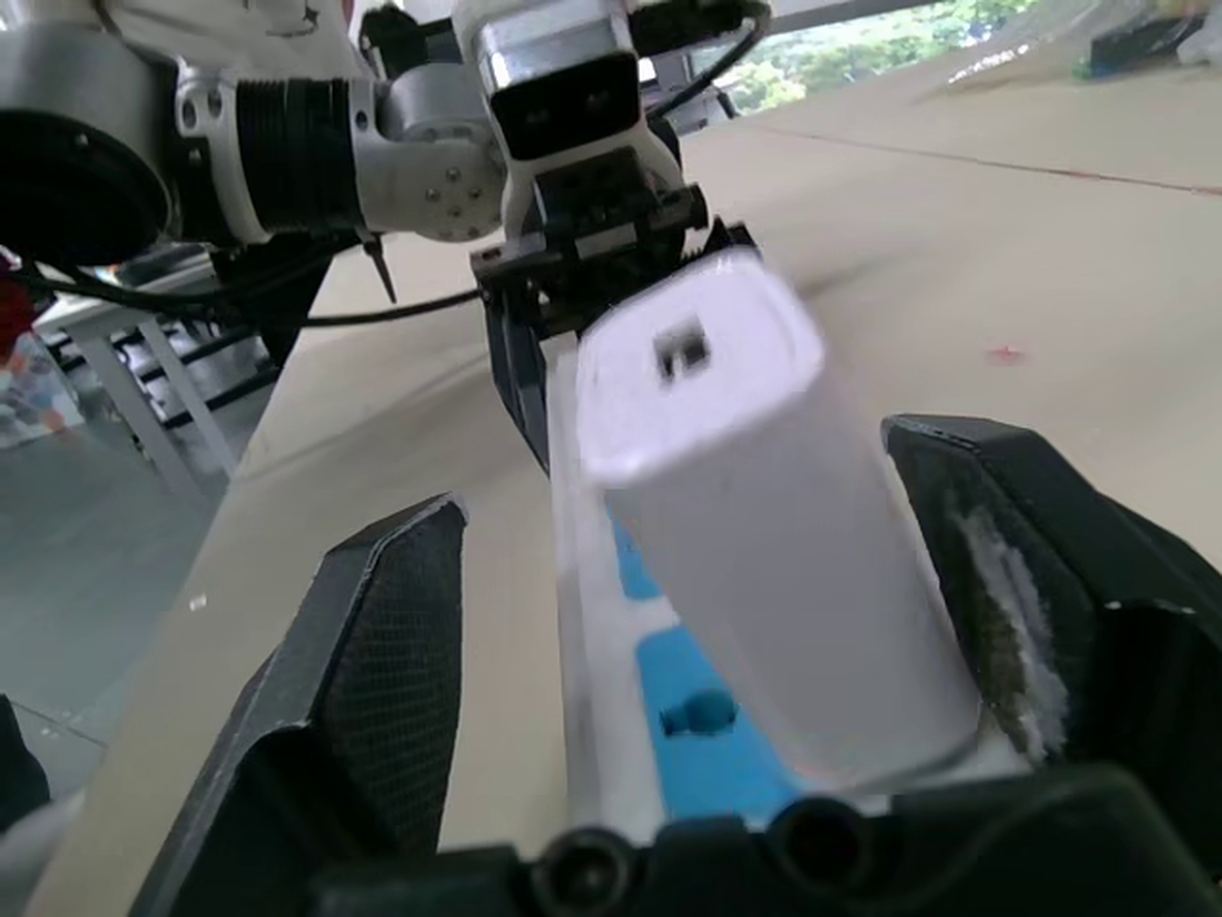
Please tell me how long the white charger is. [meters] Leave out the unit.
0.065

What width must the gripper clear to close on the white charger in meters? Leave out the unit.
0.024

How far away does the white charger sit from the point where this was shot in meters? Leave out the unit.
0.075

